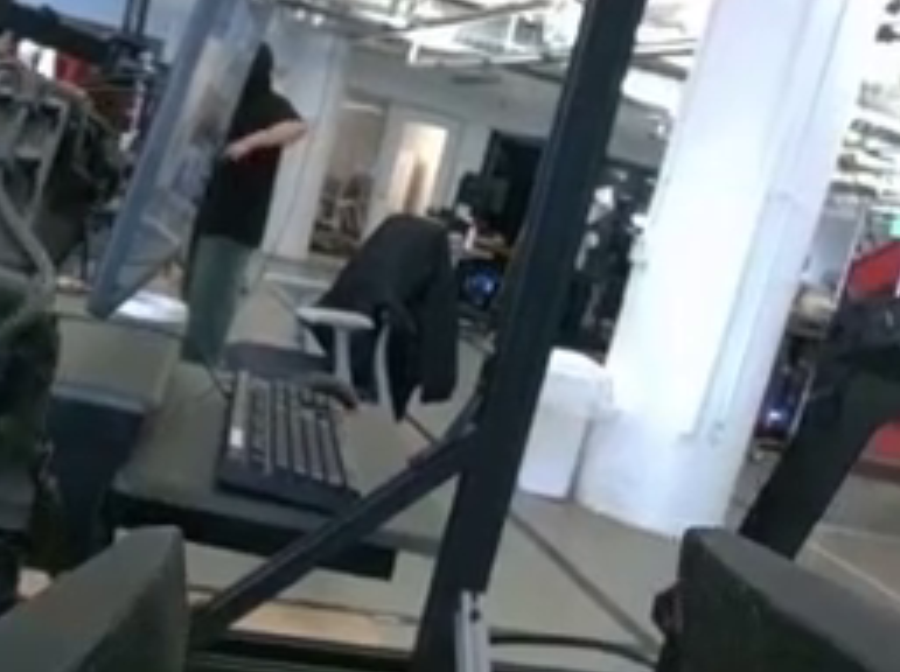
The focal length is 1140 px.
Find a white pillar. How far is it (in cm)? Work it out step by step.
Location: (768, 92)
Opposite edges: (653, 206), (804, 251)
Apparent size = sqrt((804 - 653)^2 + (251 - 206)^2) = 158 px
Actual size ≈ 57.4 cm
Distance from the camera = focal length * actual size / apparent size = 1140 * 57.4 / 158 = 414.2 cm
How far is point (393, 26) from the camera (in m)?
5.258
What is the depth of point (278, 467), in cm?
116.4
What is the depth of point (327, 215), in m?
5.353
